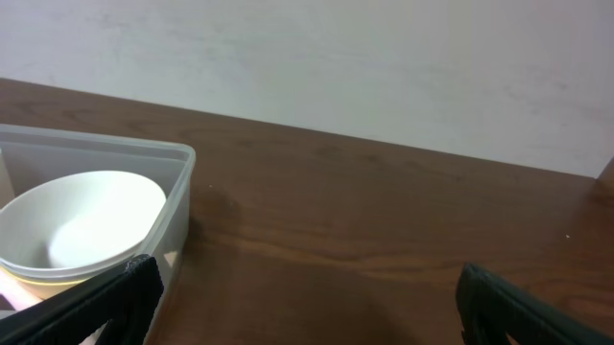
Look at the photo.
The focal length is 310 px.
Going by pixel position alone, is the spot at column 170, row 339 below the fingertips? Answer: Yes.
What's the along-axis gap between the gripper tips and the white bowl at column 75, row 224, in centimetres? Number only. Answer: 14.1
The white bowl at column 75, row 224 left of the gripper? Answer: Yes.
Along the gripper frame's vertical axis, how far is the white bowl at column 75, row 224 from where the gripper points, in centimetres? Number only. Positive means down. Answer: 7.6
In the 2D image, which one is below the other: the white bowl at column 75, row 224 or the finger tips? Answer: The finger tips.
